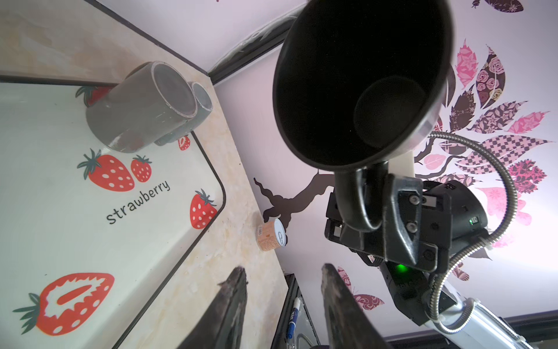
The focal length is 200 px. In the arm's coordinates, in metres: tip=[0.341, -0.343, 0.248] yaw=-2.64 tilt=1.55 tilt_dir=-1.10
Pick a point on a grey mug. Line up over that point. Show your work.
Grey mug: pixel (139, 111)
Where the gripper would land: below the image
Gap right in the image ≈ -0.107 m
Gap up in the image ≈ 0.188 m
Image right, in the arm's axes = (cos(yaw), sin(yaw)) = (cos(-2.64), sin(-2.64)) = (-0.877, -0.481)
Image up, in the arm's axes = (-sin(yaw), cos(yaw)) = (0.481, -0.877)
Move = gap right × image right + gap up × image up = -0.107 × (-0.877, -0.481) + 0.188 × (0.481, -0.877) = (0.184, -0.113) m
New position = tip + move = (0.341, -0.343) + (0.184, -0.113) = (0.525, -0.456) m
Distance to move = √(0.184² + (-0.113)²) = 0.216 m
Lined up to begin with (within 0.02 m)? 0.216 ≥ 0.02, so no
